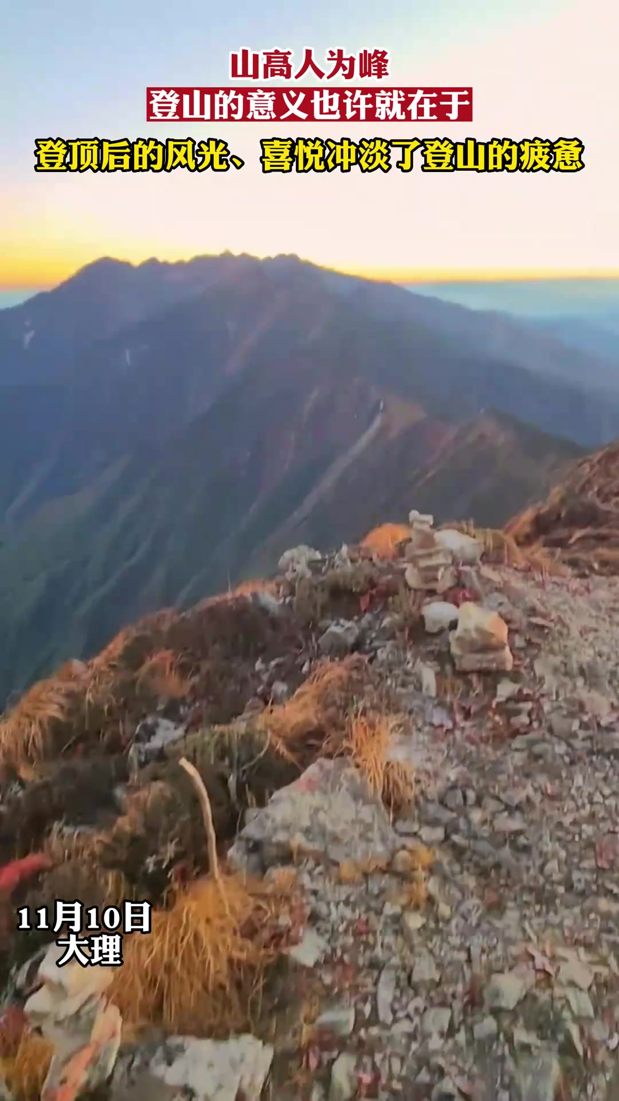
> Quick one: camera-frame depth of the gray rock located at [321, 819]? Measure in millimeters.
around 3571 mm
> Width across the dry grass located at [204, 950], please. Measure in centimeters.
around 50 cm
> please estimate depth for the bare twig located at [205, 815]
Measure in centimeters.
around 347 cm
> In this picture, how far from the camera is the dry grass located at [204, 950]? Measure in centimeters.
around 329 cm
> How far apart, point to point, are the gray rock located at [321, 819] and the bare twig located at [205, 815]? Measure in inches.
around 15 in
